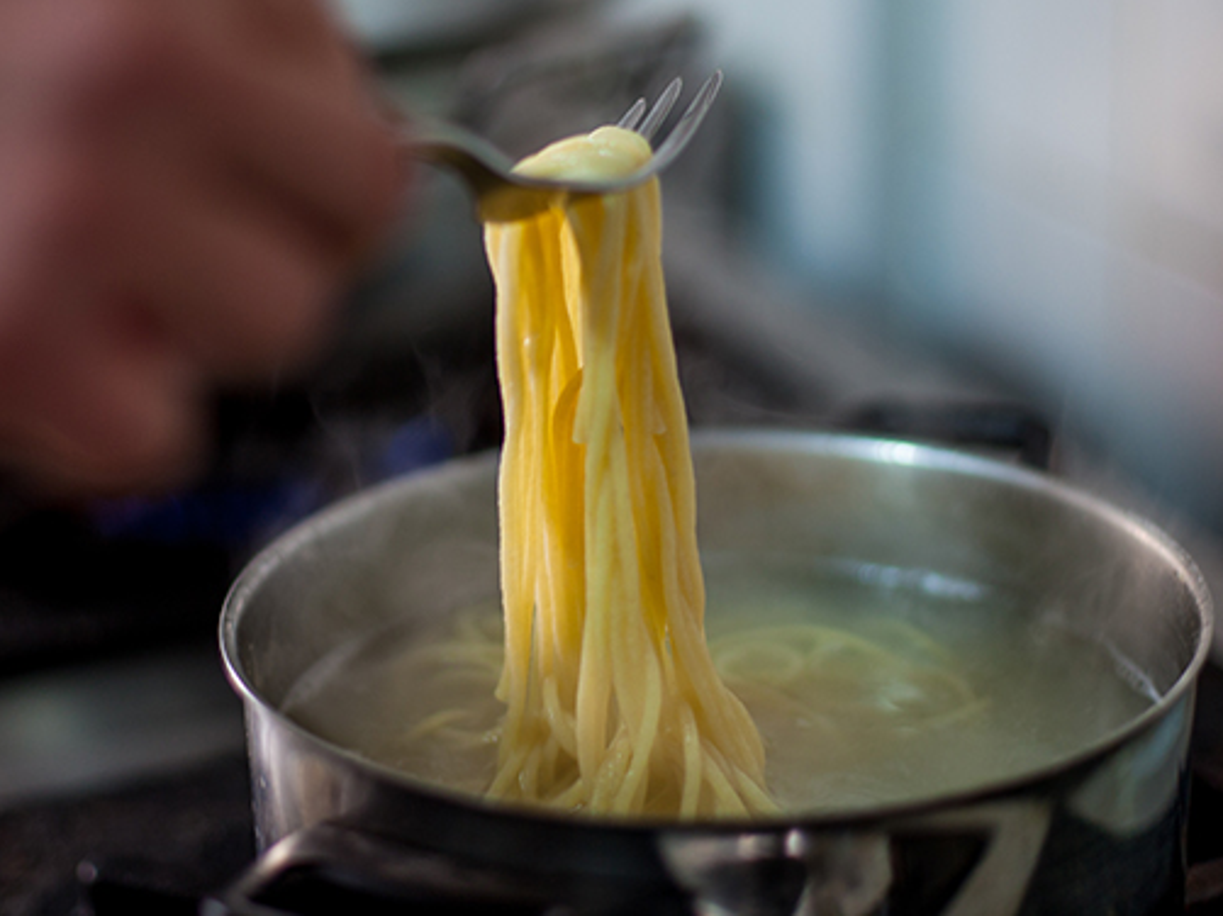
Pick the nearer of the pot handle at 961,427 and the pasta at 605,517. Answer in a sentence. The nearer one is the pasta.
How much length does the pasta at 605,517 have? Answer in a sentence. That's around 14.2cm.
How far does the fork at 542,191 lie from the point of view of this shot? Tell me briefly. 50.6cm.
